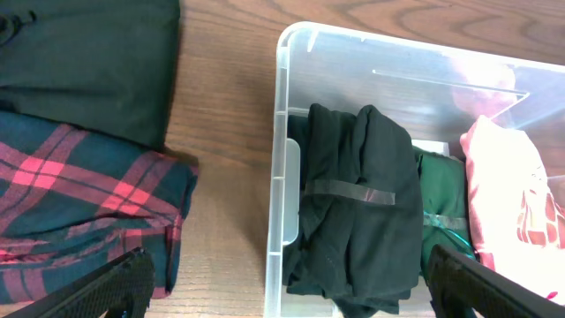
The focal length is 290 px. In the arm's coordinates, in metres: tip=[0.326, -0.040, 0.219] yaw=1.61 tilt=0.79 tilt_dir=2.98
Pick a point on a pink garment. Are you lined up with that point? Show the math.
Pink garment: at (516, 215)
Where the gripper would land if lowered straight down: (241, 253)
Offset right in the image: about 0.282 m
Offset up in the image: about 0.039 m
Image right, in the arm's axes = (cos(yaw), sin(yaw)) = (cos(1.61), sin(1.61)) = (-0.039, 0.999)
Image up, in the arm's axes = (-sin(yaw), cos(yaw)) = (-0.999, -0.039)
Move = offset right * image right + offset up * image up = 0.282 * (-0.039, 0.999) + 0.039 * (-0.999, -0.039) = (-0.050, 0.280) m
New position = tip + move = (0.326, -0.040) + (-0.050, 0.280) = (0.276, 0.240) m
Distance to move = sqrt((-0.050)^2 + 0.280^2) = 0.284 m
Lined up (within 0.02 m)? 0.284 >= 0.02, so no
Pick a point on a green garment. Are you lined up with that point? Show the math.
Green garment: at (440, 169)
Where the gripper would land if lowered straight down: (241, 253)
Offset right in the image: about 0.203 m
Offset up in the image: about 0.087 m
Image right, in the arm's axes = (cos(yaw), sin(yaw)) = (cos(1.61), sin(1.61)) = (-0.039, 0.999)
Image up, in the arm's axes = (-sin(yaw), cos(yaw)) = (-0.999, -0.039)
Move = offset right * image right + offset up * image up = 0.203 * (-0.039, 0.999) + 0.087 * (-0.999, -0.039) = (-0.095, 0.199) m
New position = tip + move = (0.326, -0.040) + (-0.095, 0.199) = (0.231, 0.159) m
Distance to move = sqrt((-0.095)^2 + 0.199^2) = 0.221 m
Lined up (within 0.02 m)? 0.221 >= 0.02, so no
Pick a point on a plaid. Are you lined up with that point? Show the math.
Plaid: at (94, 193)
Where the gripper would land if lowered straight down: (241, 253)
Offset right in the image: about -0.135 m
Offset up in the image: about 0.050 m
Image right, in the arm's axes = (cos(yaw), sin(yaw)) = (cos(1.61), sin(1.61)) = (-0.039, 0.999)
Image up, in the arm's axes = (-sin(yaw), cos(yaw)) = (-0.999, -0.039)
Move = offset right * image right + offset up * image up = -0.135 * (-0.039, 0.999) + 0.050 * (-0.999, -0.039) = (-0.045, -0.137) m
New position = tip + move = (0.326, -0.040) + (-0.045, -0.137) = (0.281, -0.177) m
Distance to move = sqrt((-0.045)^2 + (-0.137)^2) = 0.144 m
Lined up (within 0.02 m)? 0.144 >= 0.02, so no
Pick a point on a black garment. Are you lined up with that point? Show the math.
Black garment: at (351, 256)
Where the gripper would land if lowered straight down: (241, 253)
Offset right in the image: about 0.084 m
Offset up in the image: about -0.001 m
Image right, in the arm's axes = (cos(yaw), sin(yaw)) = (cos(1.61), sin(1.61)) = (-0.039, 0.999)
Image up, in the arm's axes = (-sin(yaw), cos(yaw)) = (-0.999, -0.039)
Move = offset right * image right + offset up * image up = 0.084 * (-0.039, 0.999) + (-0.001) * (-0.999, -0.039) = (-0.002, 0.084) m
New position = tip + move = (0.326, -0.040) + (-0.002, 0.084) = (0.324, 0.044) m
Distance to move = sqrt((-0.002)^2 + 0.084^2) = 0.084 m
Lined up (within 0.02 m)? 0.084 >= 0.02, so no
